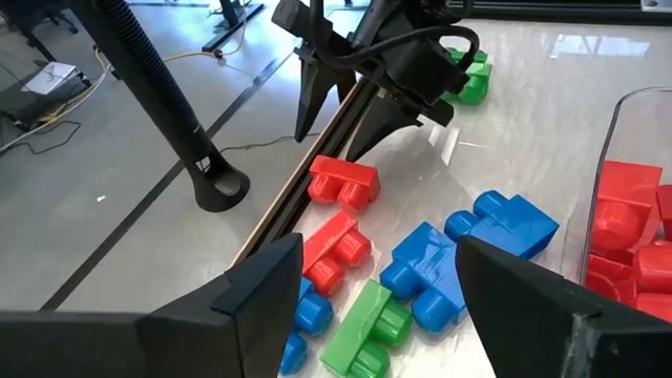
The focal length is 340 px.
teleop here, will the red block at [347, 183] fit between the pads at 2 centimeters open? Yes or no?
No.

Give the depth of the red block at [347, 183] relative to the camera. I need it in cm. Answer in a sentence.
It's 30.9 centimeters away.

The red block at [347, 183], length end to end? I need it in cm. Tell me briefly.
Roughly 6.4 centimeters at its longest.

